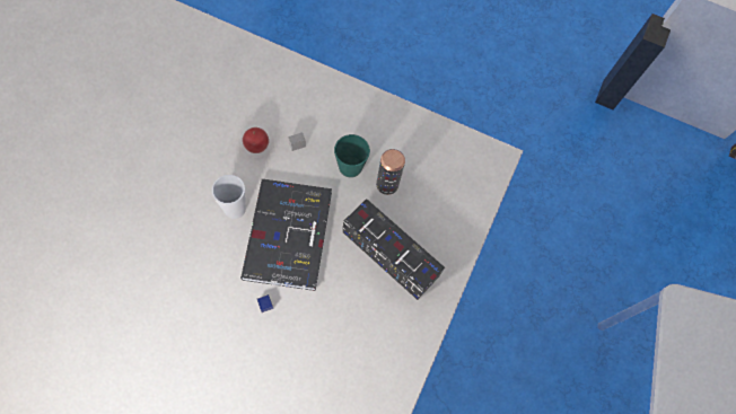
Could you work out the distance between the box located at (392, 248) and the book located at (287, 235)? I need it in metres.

~0.24 meters

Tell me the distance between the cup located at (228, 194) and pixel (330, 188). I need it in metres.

~0.23 meters

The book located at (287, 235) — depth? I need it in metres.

~1.35 meters

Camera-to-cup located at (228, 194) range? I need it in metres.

~1.37 meters

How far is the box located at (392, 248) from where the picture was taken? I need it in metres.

~1.30 meters

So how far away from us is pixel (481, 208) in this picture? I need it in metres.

~1.43 meters

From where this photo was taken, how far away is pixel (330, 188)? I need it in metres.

~1.40 meters

